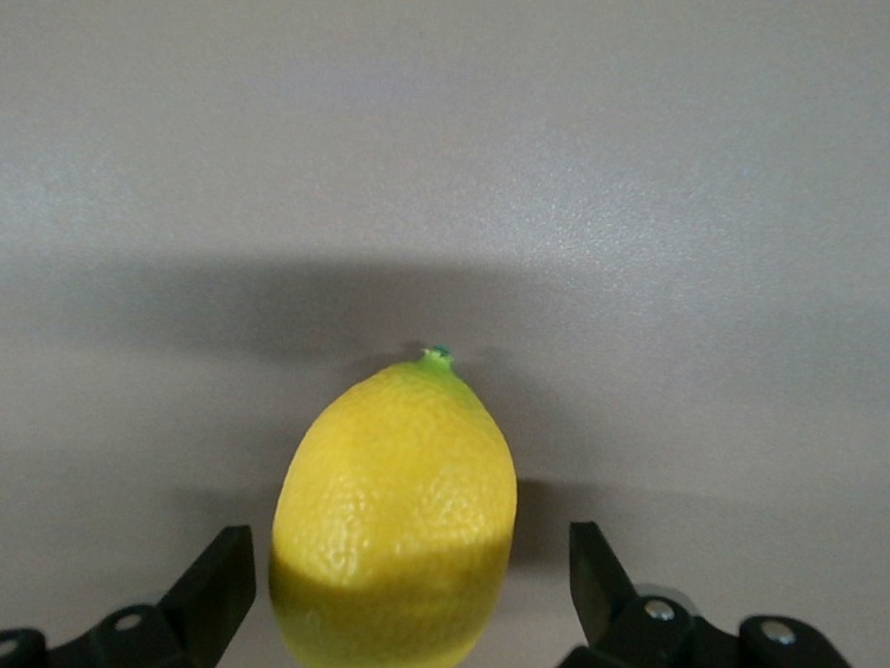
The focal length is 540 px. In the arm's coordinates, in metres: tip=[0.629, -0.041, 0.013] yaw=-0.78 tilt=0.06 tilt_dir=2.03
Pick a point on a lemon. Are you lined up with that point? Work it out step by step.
Lemon: at (397, 511)
Where the gripper would land: (413, 532)
Error right in the image ≈ 0.001 m
Error up in the image ≈ 0.022 m
Image right, in the arm's axes = (cos(yaw), sin(yaw)) = (cos(-0.78), sin(-0.78)) = (0.711, -0.703)
Image up, in the arm's axes = (-sin(yaw), cos(yaw)) = (0.703, 0.711)
Move = error right · image right + error up · image up = 0.001 · (0.711, -0.703) + 0.022 · (0.703, 0.711) = (0.016, 0.015) m
Goal = tip + move = (0.629, -0.041) + (0.016, 0.015) = (0.645, -0.026) m
Length of the move = √(0.016² + 0.015²) = 0.022 m
Lined up (within 0.02 m)? 0.022 ≥ 0.02, so no
